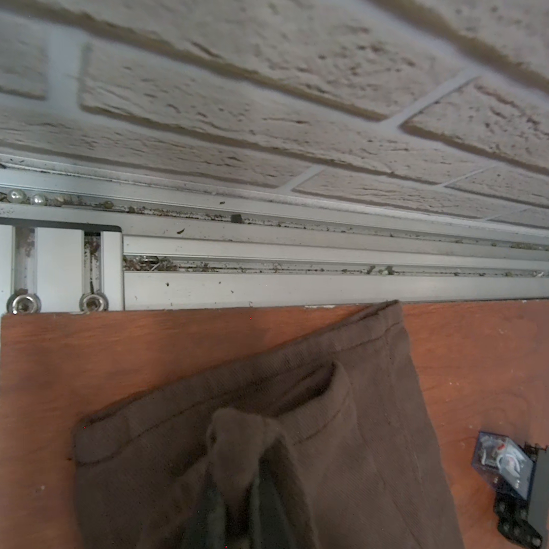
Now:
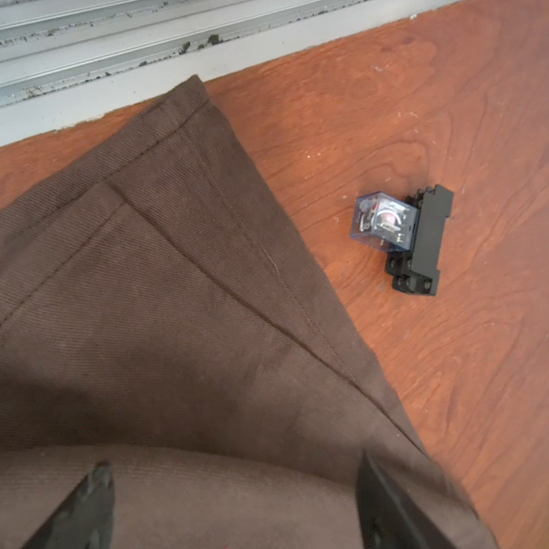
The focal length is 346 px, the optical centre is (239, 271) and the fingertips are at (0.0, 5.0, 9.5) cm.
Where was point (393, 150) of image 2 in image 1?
[505, 399]
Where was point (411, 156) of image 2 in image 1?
[517, 408]
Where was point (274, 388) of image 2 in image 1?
out of view
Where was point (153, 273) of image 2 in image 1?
[343, 446]
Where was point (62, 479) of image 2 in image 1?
out of view
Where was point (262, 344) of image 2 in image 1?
out of view
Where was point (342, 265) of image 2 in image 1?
[462, 490]
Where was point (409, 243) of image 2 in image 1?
[526, 493]
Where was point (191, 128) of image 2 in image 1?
[389, 337]
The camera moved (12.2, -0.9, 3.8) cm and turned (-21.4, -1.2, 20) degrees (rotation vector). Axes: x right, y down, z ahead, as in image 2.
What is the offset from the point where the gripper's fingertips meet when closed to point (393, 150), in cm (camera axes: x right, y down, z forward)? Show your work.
Match in image 1: (505, 399)
Lens distortion: small
Corrected for the turn = (505, 399) rotated by (21.4, 1.2, -20) degrees = (518, 170)
Shift in x = 518 − 393 = 125 px
Pixels from centre = 518 − 239 = 279 px
Depth = (focal length × move right − pixels from centre × move ahead) ÷ shift = (346 × 12.2 − 279 × 3.8) ÷ 125 = (4221.2 − 1060.2) ÷ 125 = 3161 ÷ 125 = 25.3 cm
Right of the camera ≈ 11.2 cm
Down from the camera ≈ -8.3 cm
Offset = (right, down, depth) − fingertips = (11.2, -8.3, 25.3) − (0.0, 5.0, 9.5) = (11.2, -13.3, 15.8) cm
Is that point where the fingertips would close? no
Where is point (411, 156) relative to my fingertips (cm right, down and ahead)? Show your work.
Match in image 1: (517, 408)
Lens distortion: small
Corrected for the turn = (517, 408) rotated by (21.4, 1.2, -20) degrees = (530, 174)
Shift in x = 530 − 411 = 119 px
Pixels from centre = 530 − 239 = 291 px
Depth = (focal length × move right − pixels from centre × move ahead) ÷ shift = (346 × 12.2 − 291 × 3.8) ÷ 119 = (4221.2 − 1105.8) ÷ 119 = 3115.4 ÷ 119 = 26.2 cm
Right of the camera ≈ 13.0 cm
Down from the camera ≈ -8.1 cm
Offset = (right, down, depth) − fingertips = (13.0, -8.1, 26.2) − (0.0, 5.0, 9.5) = (13.0, -13.1, 16.7) cm
Is that point where the fingertips would close? no
